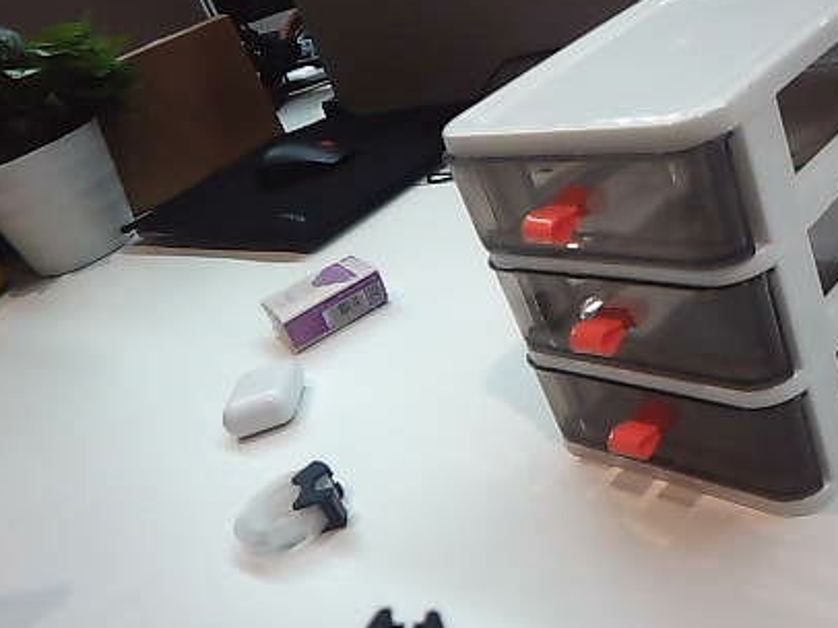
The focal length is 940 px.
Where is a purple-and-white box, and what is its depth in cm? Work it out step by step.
Pixel: (347, 288)
Edges: (278, 326), (379, 274)
Apparent size = √((379 − 278)² + (326 − 274)²) = 114 px
Real size ≈ 7.6 cm
Depth = focal length × real size / apparent size = 940 × 7.6 / 114 = 62.7 cm
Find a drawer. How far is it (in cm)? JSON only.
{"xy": [760, 451], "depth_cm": 33.6}
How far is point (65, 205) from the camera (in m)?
1.029
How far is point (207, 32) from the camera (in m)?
1.164
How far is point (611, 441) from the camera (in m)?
0.371
